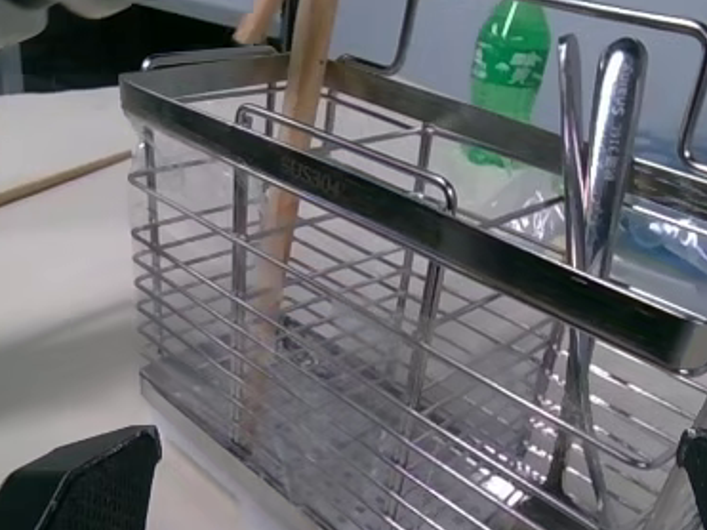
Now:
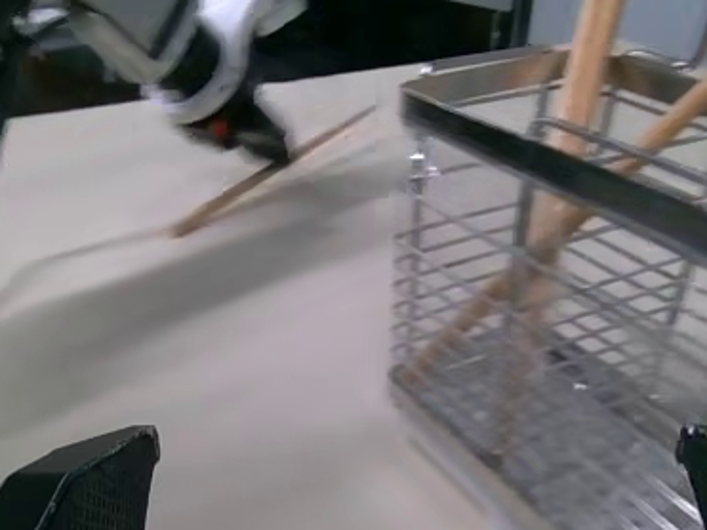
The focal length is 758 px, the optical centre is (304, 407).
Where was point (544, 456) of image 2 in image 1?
[288, 443]
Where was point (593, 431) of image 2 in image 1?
[327, 413]
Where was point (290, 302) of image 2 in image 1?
[43, 309]
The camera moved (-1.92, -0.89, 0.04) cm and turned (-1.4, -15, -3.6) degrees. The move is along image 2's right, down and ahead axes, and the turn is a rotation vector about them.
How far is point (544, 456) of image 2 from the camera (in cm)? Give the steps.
In image 1: (288, 443)
Lens distortion: small
With the camera's turn undone = (288, 443) rotated by (1.4, 15, 3.6) degrees = (488, 430)
Shift in x = 488 - 544 = -56 px
Pixels from centre = 488 - 304 = 184 px
Depth = (focal length × move right - pixels from centre × move ahead) / shift = (758 × (-1.92) - 184 × 0.04) / (-56) = (-1455.36 - 7.36) / (-56) = -1462.72 / (-56) = 26.1 cm
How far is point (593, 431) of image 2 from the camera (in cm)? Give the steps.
In image 1: (327, 413)
Lens distortion: small
With the camera's turn undone = (327, 413) rotated by (1.4, 15, 3.6) degrees = (532, 402)
Shift in x = 532 - 593 = -61 px
Pixels from centre = 532 - 304 = 228 px
Depth = (focal length × move right - pixels from centre × move ahead) / shift = (758 × (-1.92) - 228 × 0.04) / (-61) = (-1455.36 - 9.12) / (-61) = -1464.48 / (-61) = 24.0 cm
